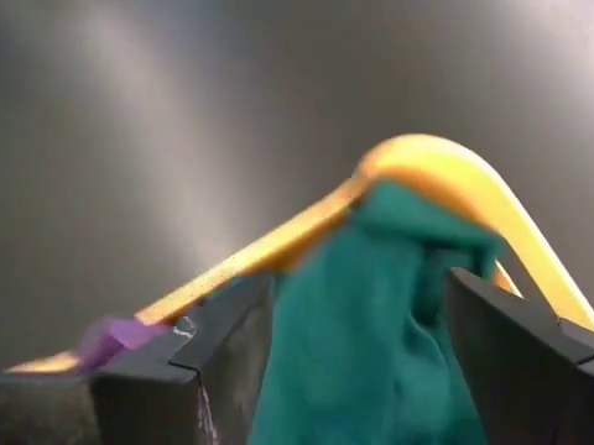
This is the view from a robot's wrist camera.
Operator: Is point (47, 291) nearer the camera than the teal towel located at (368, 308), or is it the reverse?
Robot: teal towel located at (368, 308)
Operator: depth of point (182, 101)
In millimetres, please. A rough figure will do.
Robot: 325
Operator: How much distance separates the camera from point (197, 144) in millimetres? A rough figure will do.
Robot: 322
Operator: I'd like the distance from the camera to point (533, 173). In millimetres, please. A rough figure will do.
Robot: 315
